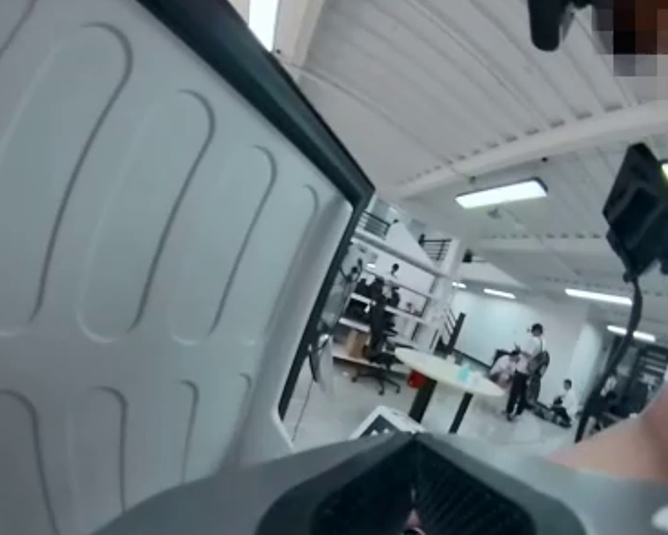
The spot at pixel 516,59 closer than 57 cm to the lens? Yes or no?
No

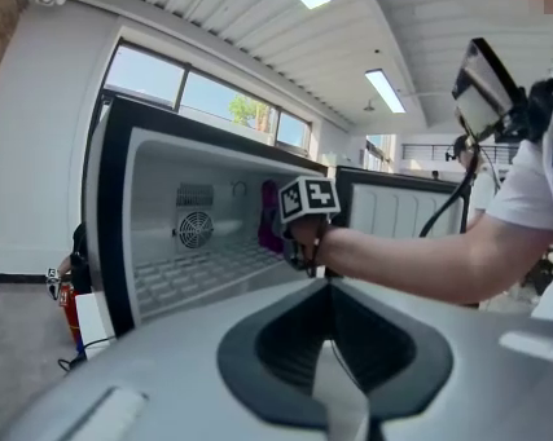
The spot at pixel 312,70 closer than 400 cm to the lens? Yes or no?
Yes

